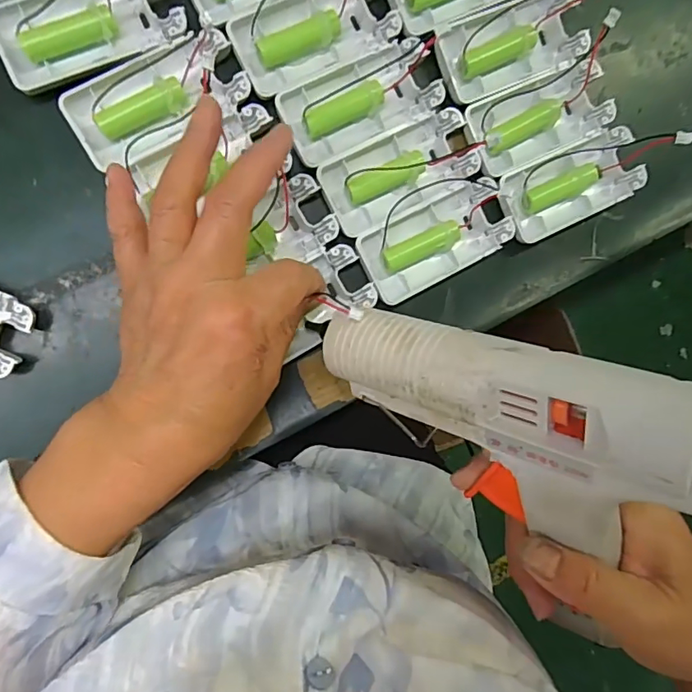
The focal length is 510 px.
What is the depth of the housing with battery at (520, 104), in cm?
31.2
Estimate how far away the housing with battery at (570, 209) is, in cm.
32.0
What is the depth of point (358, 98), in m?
0.292
